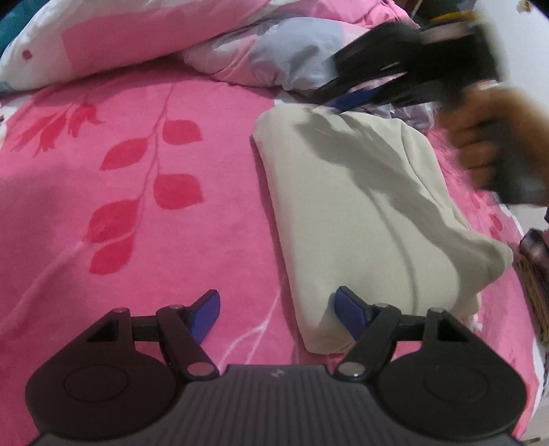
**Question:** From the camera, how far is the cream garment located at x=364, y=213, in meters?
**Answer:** About 0.177 meters.

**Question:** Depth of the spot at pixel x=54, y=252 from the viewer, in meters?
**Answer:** 0.137 meters, roughly.

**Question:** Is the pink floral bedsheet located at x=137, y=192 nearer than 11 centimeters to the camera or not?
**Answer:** No.

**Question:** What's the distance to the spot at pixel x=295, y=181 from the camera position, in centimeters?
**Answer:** The spot at pixel x=295, y=181 sits about 18.4 centimeters away.

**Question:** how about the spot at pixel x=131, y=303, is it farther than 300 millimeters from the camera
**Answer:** No.

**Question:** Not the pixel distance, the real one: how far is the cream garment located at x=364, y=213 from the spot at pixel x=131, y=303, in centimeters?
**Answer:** It comes to 16.9 centimeters.

